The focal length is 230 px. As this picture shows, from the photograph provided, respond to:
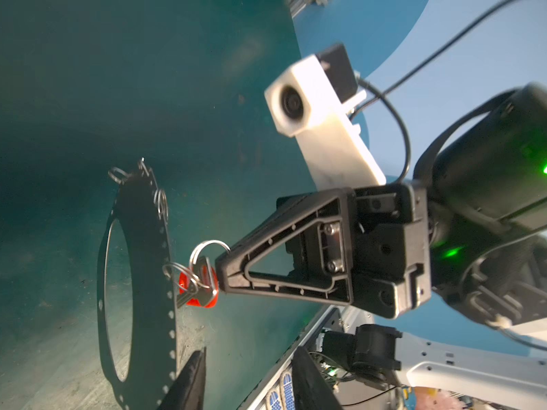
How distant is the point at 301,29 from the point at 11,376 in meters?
0.813

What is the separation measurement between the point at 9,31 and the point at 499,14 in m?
0.722

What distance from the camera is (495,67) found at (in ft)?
1.674

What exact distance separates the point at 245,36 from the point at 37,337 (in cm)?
53.1

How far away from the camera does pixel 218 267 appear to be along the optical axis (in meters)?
0.115

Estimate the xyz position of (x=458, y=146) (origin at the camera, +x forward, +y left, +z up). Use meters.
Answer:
(0.148, -0.104, 0.030)

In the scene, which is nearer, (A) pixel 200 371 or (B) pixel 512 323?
(A) pixel 200 371

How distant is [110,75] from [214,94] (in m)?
0.152

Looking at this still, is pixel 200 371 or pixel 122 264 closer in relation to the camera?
pixel 200 371

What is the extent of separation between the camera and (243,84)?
0.439 metres

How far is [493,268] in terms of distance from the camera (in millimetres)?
157

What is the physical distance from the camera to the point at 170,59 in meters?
0.321

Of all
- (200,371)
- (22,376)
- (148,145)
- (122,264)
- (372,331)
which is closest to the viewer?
(200,371)

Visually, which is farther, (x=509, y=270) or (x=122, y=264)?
(x=122, y=264)

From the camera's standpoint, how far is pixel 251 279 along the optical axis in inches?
4.73

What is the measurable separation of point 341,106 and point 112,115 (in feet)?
0.798

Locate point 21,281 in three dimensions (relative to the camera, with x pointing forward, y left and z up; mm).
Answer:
(159, 205, -56)

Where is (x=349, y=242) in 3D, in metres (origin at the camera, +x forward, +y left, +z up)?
(0.138, -0.043, -0.021)

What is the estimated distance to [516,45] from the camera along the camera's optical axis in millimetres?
493

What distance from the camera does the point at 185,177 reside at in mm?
301

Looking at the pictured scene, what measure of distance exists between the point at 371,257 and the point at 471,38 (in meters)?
0.594

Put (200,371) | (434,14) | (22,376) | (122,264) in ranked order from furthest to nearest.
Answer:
(434,14)
(122,264)
(22,376)
(200,371)

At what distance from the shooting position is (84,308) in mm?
187
